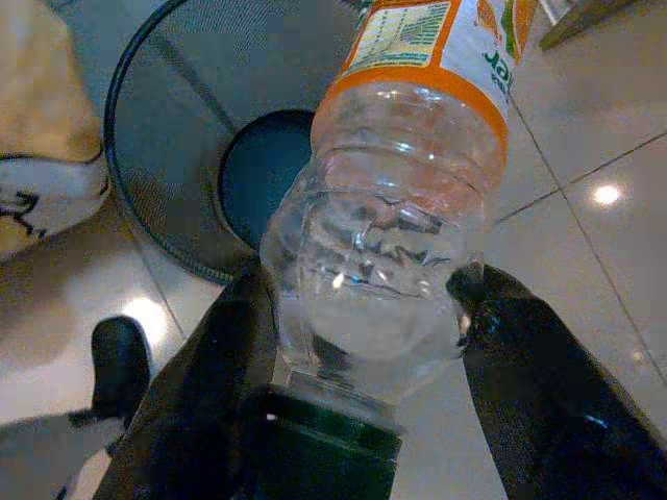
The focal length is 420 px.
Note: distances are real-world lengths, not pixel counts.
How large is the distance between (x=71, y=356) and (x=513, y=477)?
26.73 inches

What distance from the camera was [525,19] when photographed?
0.148 metres

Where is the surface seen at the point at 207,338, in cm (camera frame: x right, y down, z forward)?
(-2.1, 1.5, 7.1)

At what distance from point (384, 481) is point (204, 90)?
0.430 metres

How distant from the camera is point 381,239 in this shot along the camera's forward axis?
9.4cm

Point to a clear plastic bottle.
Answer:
(385, 260)

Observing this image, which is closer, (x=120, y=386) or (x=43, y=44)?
(x=43, y=44)

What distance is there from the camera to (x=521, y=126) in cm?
65.8

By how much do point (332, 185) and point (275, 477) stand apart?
0.206 feet

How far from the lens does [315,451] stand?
3.04 inches

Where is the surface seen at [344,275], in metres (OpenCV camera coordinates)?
(0.003, 0.006, 0.093)

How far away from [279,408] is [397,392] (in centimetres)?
2.6

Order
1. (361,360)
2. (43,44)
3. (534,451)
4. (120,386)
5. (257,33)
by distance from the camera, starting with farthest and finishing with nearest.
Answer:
(120,386) > (257,33) > (43,44) > (361,360) > (534,451)

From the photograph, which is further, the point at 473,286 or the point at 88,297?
the point at 88,297

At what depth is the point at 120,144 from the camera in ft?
1.068

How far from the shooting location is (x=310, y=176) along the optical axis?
4.27 inches

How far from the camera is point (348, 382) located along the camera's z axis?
89 mm

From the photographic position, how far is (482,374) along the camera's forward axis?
8.6cm
